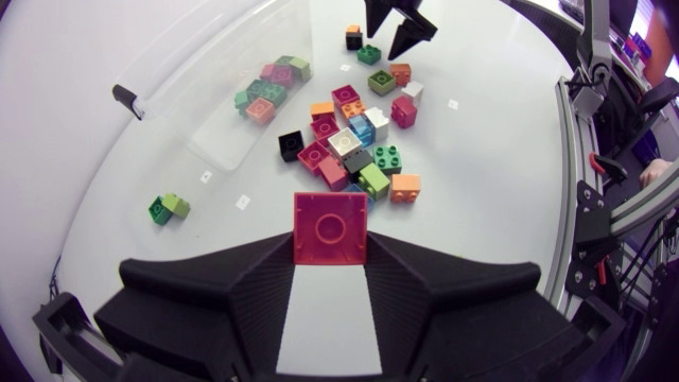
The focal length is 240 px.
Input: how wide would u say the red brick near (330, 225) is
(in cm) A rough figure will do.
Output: I'd estimate 3 centimetres.
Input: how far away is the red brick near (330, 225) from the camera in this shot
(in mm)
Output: Depth: 104 millimetres.
